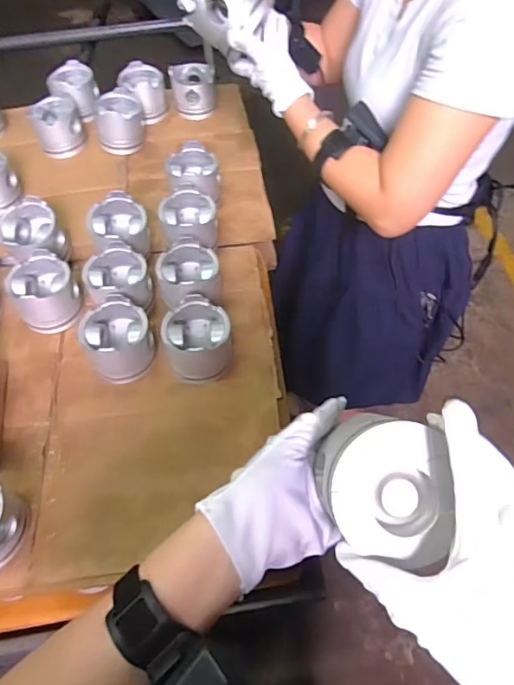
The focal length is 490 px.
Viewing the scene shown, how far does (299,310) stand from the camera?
0.99 meters

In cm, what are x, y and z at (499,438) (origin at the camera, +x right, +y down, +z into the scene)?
(78.9, 31.4, 158.8)

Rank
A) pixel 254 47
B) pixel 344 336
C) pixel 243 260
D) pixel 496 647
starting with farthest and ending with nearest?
pixel 344 336
pixel 243 260
pixel 254 47
pixel 496 647

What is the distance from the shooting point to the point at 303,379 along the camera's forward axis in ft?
3.44

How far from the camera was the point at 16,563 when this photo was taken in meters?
0.56

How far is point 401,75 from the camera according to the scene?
61.1 cm

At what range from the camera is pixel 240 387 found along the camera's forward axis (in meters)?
0.70

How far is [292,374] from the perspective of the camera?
1084 millimetres

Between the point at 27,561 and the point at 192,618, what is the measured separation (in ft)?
1.16

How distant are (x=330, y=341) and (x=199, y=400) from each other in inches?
13.92

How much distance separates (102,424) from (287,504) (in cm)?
40.0

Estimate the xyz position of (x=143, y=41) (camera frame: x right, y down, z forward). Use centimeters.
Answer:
(-31.7, -83.8, 136.2)

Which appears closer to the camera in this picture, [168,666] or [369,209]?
[168,666]

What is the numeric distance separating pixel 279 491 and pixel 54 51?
4.571ft

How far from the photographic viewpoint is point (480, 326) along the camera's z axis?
1787 mm

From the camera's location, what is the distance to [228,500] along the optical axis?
329 mm

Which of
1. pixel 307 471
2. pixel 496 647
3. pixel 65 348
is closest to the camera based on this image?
pixel 496 647

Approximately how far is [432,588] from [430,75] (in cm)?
52.1

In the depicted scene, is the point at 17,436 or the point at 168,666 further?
the point at 17,436

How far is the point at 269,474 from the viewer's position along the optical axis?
33.4 centimetres

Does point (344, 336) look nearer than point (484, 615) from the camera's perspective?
No

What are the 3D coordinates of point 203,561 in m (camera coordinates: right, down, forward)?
(-0.035, 0.146, 0.325)

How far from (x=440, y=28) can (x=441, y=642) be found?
1.891 feet
